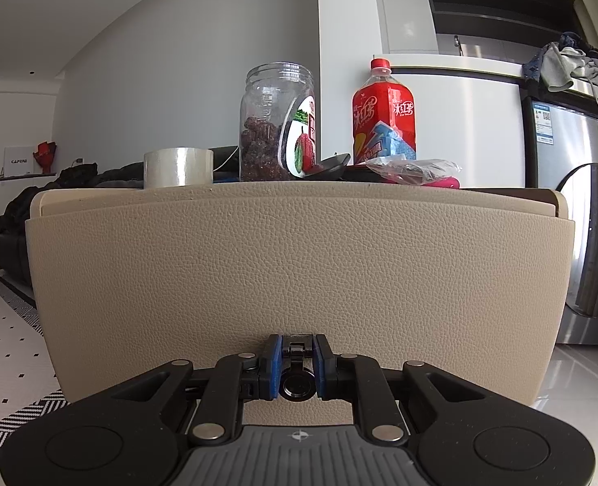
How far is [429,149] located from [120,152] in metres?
2.551

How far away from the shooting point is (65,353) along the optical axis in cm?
17.5

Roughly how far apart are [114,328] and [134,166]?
2122 mm

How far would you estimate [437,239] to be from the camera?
0.160 meters

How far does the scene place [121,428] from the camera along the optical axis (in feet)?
0.152

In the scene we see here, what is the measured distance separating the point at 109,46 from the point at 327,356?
3764mm

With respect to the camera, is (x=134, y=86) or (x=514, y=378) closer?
(x=514, y=378)

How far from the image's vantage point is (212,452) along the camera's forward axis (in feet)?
0.145

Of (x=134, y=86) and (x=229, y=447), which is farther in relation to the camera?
(x=134, y=86)

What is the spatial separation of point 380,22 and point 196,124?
1420 mm

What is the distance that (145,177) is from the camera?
0.341 metres

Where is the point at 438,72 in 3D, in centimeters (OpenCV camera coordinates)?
(46.9, -59.1, 83.1)

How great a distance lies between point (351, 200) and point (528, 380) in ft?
0.673

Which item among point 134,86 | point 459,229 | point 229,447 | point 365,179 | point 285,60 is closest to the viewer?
point 229,447

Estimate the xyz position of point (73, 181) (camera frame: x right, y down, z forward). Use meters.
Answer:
(-2.029, -0.609, 2.145)

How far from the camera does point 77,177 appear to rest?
220.3 centimetres

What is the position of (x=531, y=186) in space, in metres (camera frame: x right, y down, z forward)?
(0.733, -0.199, 0.742)

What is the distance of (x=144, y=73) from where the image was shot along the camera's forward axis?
2.113 metres

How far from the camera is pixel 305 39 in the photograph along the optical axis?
1.566m

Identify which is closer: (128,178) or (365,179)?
(365,179)

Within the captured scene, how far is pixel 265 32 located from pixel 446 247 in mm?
2075

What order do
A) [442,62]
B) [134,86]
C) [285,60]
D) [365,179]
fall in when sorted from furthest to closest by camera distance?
[134,86] > [285,60] > [442,62] > [365,179]

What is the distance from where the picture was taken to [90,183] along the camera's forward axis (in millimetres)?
2180
